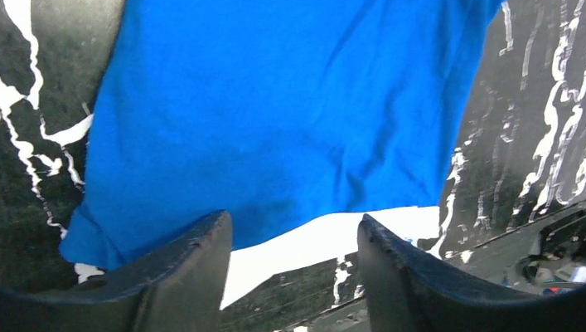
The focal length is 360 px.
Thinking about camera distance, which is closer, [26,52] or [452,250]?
[26,52]

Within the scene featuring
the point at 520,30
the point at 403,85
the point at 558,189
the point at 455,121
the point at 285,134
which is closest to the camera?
the point at 285,134

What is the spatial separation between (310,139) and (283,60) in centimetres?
3.7

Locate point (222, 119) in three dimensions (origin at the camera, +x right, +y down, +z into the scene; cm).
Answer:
(-2.8, -1.8, 14.4)

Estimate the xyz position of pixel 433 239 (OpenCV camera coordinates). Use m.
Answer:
(0.103, 0.054, 0.259)

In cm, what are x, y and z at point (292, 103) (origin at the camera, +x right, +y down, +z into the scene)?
(0.0, -2.7, 15.7)

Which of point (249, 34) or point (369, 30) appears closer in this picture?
point (249, 34)

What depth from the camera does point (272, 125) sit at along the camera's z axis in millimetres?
155

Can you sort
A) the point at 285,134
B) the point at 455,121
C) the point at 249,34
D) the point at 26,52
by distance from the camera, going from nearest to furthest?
1. the point at 26,52
2. the point at 249,34
3. the point at 285,134
4. the point at 455,121

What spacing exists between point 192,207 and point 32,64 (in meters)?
0.072

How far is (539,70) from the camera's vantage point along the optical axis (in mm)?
264

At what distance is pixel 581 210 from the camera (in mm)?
406

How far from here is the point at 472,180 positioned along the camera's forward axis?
263 mm

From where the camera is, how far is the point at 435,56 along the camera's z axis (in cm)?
18.8

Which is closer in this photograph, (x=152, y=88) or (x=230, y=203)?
(x=152, y=88)

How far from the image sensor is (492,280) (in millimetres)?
345

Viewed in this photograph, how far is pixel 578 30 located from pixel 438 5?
179 millimetres

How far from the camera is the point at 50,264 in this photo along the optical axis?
133 millimetres

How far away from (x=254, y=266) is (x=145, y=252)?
0.056 m

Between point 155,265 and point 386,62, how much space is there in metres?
0.139

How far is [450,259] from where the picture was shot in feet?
0.938

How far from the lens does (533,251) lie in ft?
1.222

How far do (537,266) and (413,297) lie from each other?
0.390 metres
